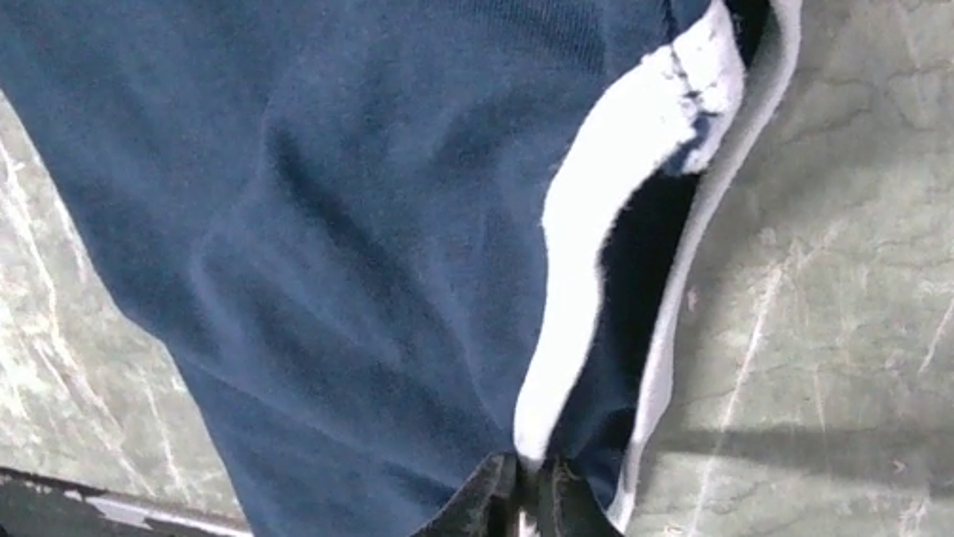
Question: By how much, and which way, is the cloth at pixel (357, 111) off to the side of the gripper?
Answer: left: 1.0 inches

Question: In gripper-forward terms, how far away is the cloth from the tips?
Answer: 1.1 inches

